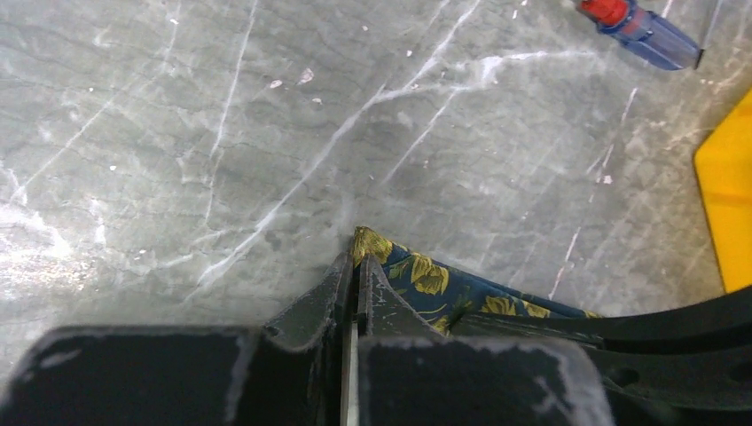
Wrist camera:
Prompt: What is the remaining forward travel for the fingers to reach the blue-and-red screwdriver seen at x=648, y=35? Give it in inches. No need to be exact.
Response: 5 in

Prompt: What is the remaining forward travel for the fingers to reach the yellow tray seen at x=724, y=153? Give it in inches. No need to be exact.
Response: 5 in

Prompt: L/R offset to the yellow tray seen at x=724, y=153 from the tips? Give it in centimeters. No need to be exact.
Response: right 25 cm

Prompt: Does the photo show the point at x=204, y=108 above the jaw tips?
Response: yes

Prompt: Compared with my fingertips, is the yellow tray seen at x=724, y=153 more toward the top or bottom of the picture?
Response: top

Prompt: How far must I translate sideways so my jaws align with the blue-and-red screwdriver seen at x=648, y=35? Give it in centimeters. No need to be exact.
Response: right 16 cm

